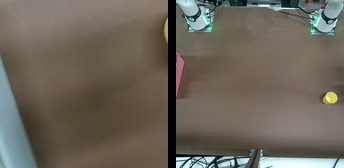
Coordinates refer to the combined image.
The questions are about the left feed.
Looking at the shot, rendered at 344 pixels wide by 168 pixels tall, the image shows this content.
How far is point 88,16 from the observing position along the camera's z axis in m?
0.359

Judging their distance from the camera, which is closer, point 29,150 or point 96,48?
point 96,48

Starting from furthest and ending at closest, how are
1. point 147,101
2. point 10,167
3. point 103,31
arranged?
point 147,101 → point 103,31 → point 10,167

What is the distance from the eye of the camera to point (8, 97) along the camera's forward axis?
0.362m

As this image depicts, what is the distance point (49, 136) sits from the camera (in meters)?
0.401

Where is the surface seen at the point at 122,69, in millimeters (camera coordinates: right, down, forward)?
(46, -18, 377)

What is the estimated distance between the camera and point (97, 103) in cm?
38.9

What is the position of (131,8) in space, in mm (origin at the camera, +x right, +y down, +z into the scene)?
(54, -86, 357)

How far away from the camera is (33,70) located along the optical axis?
1.240 feet

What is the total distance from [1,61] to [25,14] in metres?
0.060

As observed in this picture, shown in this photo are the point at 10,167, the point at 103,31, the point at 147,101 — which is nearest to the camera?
the point at 10,167

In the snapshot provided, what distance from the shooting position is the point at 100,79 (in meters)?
0.381

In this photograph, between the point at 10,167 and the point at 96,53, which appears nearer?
the point at 10,167

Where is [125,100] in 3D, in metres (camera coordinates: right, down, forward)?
(0.051, 0.020, 0.388)

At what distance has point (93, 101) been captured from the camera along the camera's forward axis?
0.388 meters

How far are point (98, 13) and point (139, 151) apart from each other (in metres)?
0.183

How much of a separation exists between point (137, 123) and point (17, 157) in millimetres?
147

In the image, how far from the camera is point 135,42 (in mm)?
368

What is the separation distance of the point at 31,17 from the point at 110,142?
7.00 inches

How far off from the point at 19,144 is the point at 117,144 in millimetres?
121

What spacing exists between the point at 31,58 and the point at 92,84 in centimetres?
7.5

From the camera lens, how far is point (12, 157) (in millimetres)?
315
